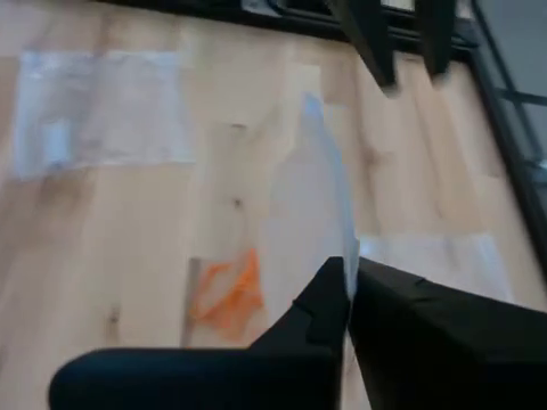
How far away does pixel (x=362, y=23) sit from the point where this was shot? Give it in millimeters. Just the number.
122
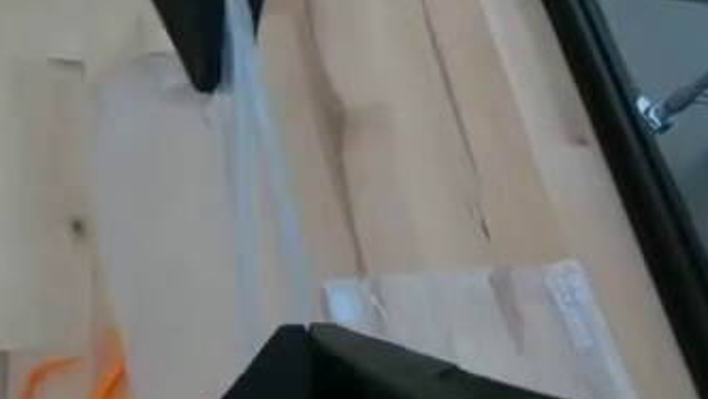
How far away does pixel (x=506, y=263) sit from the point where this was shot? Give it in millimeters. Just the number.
391
